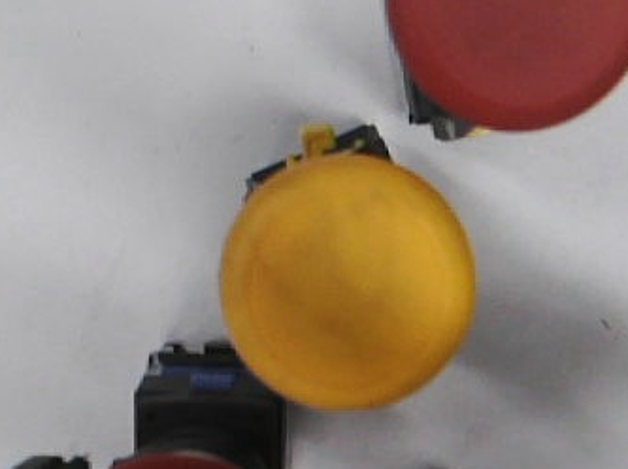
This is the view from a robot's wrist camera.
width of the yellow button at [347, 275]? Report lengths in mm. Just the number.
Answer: 38
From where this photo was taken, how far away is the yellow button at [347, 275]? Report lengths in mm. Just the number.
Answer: 135
